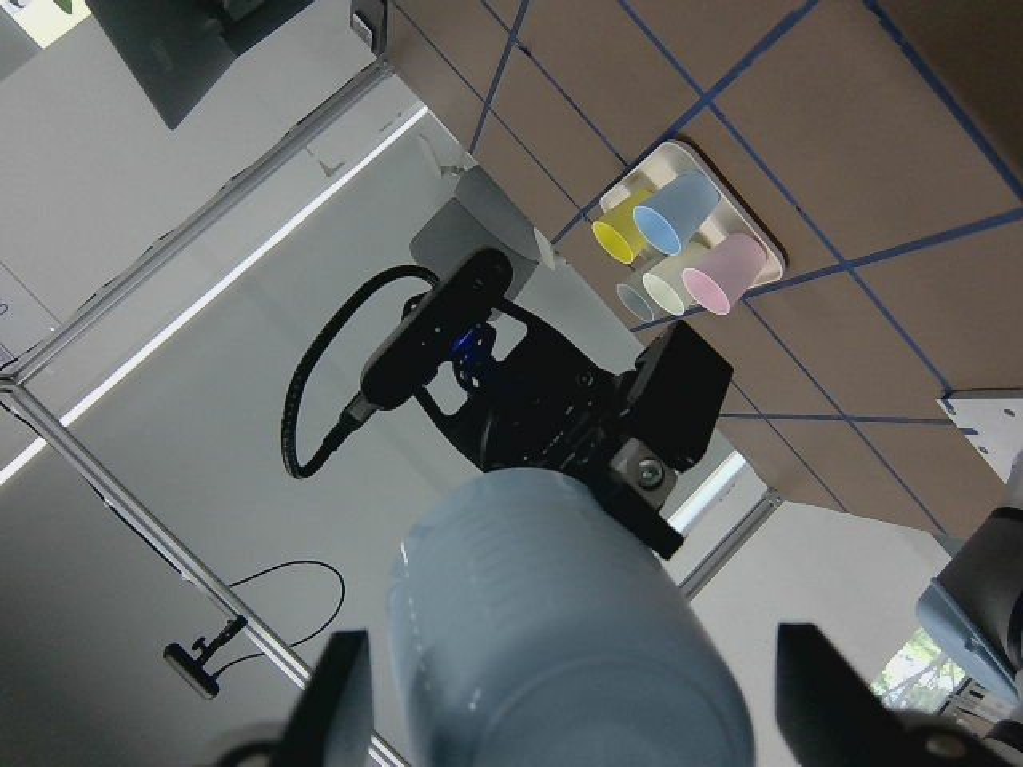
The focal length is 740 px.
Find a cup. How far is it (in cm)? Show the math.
Location: (680, 206)
Edge pixels: (647, 239), (707, 179)
Span in the image = √((707 − 647)² + (239 − 179)²) = 85 px
Actual span ≈ 9.9 cm
Distance from the camera = focal length × actual span / span in the image = 740 × 9.9 / 85 = 86.2 cm
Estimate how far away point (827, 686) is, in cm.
12.4
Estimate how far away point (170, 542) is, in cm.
131.7
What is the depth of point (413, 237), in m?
2.590
